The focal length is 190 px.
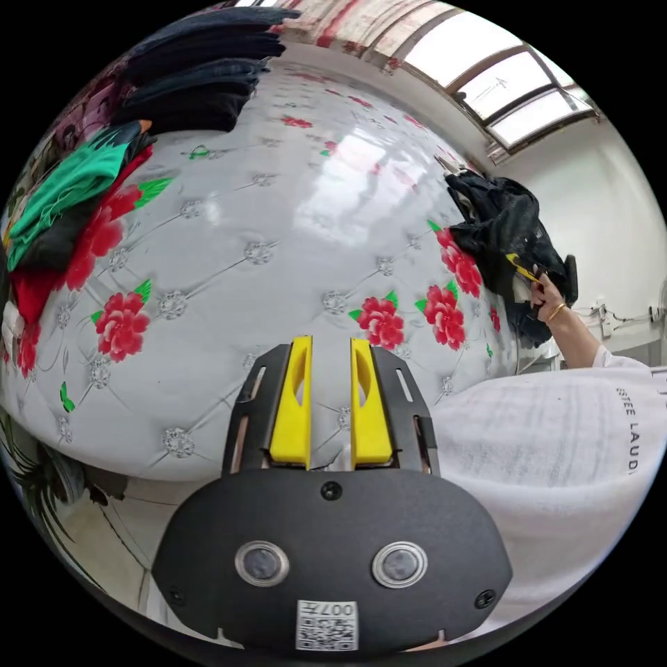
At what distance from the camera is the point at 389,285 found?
24.7cm

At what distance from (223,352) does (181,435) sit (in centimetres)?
8.6

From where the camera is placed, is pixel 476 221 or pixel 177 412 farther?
pixel 476 221

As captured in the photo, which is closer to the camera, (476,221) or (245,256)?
(245,256)

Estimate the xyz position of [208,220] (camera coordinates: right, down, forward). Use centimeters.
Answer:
(-14.0, -13.1, 16.4)

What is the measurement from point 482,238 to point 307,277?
43.9 centimetres

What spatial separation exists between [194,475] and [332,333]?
0.195m

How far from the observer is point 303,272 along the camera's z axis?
0.660 ft

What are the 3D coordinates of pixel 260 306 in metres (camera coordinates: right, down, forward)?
(-0.072, -0.032, 0.177)

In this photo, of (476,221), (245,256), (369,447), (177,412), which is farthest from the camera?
(476,221)

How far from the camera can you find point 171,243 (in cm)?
14.5

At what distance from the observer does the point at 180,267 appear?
0.148 meters

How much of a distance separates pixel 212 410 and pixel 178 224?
19.7 centimetres

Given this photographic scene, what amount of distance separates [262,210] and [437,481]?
26.8 cm

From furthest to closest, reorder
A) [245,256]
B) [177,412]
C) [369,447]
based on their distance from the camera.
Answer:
1. [245,256]
2. [177,412]
3. [369,447]

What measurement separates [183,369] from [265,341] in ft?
0.262

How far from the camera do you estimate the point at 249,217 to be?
187 mm

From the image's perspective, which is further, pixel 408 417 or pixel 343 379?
pixel 343 379

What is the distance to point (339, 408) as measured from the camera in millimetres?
191

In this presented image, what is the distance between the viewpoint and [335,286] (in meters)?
0.213

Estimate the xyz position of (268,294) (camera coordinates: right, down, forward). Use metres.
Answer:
(-0.066, -0.045, 0.182)

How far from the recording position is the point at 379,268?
0.245 metres

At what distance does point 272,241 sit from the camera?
194 millimetres
